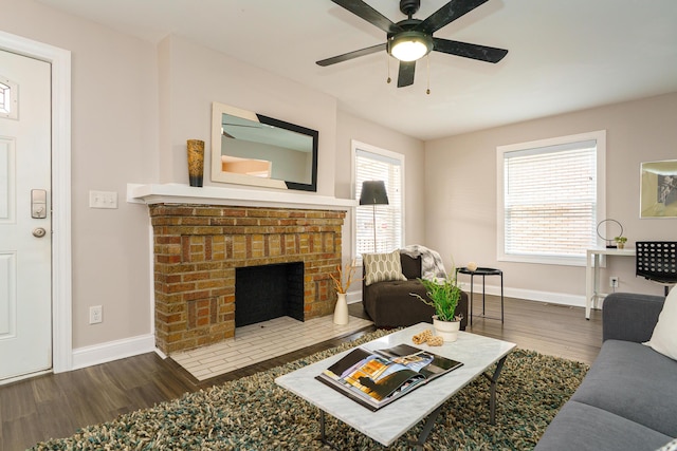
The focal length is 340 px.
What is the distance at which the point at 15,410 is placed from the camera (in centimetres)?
191

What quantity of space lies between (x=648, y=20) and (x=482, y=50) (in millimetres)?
1371

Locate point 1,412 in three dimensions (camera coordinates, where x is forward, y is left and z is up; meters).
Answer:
(1.88, 1.85, -1.03)

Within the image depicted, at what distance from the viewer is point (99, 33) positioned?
2578 millimetres

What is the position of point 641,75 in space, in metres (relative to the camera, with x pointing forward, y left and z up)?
(3.39, -3.00, 1.48)

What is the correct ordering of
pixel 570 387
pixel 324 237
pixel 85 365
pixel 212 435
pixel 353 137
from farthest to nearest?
1. pixel 353 137
2. pixel 324 237
3. pixel 85 365
4. pixel 570 387
5. pixel 212 435

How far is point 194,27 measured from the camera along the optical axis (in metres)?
2.61

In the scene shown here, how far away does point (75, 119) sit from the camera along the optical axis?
8.11ft

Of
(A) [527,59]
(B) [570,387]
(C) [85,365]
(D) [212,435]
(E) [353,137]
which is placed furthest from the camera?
(E) [353,137]

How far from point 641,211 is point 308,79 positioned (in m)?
4.10

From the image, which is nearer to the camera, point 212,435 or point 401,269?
point 212,435

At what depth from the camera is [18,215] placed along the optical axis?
7.54 feet

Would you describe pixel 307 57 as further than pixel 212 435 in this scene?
Yes

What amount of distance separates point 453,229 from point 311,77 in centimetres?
337

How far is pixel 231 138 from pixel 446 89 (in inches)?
91.5

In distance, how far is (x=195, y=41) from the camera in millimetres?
2801

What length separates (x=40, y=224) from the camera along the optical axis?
2.38 m

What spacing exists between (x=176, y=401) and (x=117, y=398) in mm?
399

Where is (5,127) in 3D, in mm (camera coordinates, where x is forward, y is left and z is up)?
(2242, 2172, 642)

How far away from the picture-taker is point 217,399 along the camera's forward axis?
196cm

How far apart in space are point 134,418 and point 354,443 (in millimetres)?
1140

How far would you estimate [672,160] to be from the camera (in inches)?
152
